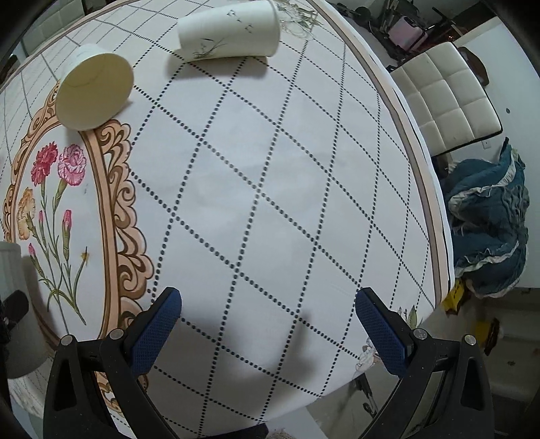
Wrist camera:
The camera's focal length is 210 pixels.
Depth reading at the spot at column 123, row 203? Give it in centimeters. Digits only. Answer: 13.2
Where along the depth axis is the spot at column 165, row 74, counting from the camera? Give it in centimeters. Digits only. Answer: 14.4
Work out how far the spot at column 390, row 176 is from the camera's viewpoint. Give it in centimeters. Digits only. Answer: 20.1
